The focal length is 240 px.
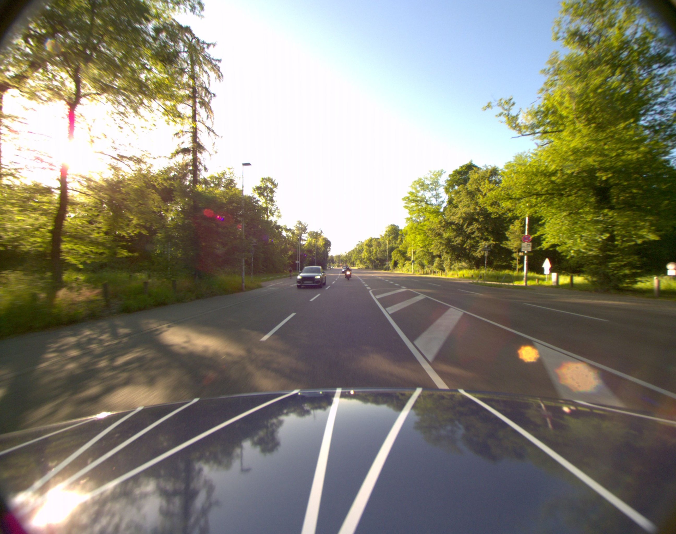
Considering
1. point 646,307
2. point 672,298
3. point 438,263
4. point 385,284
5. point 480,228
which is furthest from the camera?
point 438,263

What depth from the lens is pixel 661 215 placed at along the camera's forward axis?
44.0 feet

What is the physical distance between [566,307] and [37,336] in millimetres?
16178

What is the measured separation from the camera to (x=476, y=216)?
32588mm

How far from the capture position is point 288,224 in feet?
244

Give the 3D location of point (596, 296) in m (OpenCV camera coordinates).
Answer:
(13.09, 1.37, 12.08)

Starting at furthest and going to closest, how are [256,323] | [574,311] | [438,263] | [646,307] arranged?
[438,263]
[646,307]
[574,311]
[256,323]

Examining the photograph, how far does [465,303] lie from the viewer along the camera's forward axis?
33.5ft

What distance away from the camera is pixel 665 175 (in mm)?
12448

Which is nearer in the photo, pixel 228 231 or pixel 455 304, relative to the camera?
pixel 455 304

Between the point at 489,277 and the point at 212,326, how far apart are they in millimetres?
28909

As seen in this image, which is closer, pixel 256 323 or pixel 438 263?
pixel 256 323

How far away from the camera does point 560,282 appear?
17.1 m

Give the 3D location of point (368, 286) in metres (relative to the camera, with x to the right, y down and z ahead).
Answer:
(2.30, 1.36, 18.70)

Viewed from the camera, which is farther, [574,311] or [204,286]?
[204,286]

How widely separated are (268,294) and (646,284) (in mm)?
23485

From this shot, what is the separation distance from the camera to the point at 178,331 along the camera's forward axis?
640cm

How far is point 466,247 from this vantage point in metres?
36.6

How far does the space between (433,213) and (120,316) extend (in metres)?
43.6

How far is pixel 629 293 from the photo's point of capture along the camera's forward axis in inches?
486

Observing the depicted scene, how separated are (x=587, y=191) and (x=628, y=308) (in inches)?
338

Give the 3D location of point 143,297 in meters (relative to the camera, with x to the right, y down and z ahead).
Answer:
(-7.39, 1.07, 8.94)

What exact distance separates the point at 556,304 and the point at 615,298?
4564 mm
